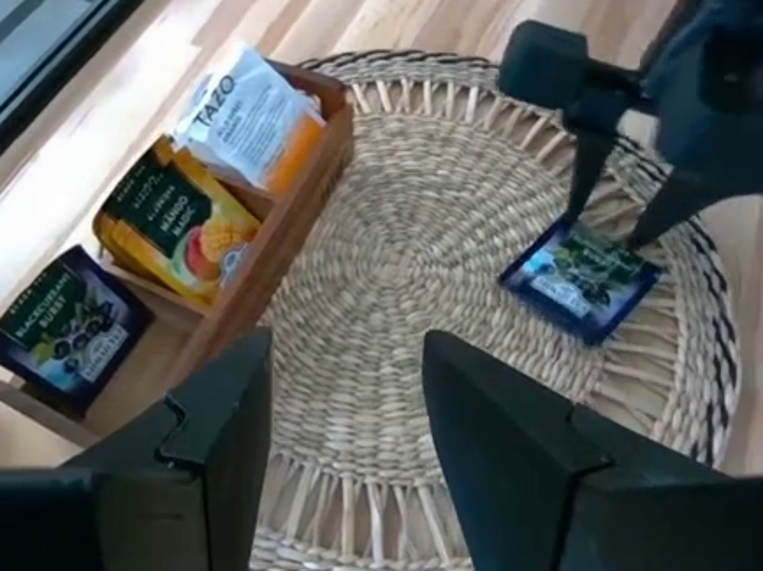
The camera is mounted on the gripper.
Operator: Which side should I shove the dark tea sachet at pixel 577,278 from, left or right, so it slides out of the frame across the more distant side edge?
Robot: Right
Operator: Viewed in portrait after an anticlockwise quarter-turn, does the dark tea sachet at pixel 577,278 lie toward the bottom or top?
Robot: Top
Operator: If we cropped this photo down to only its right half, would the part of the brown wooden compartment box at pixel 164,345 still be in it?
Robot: No
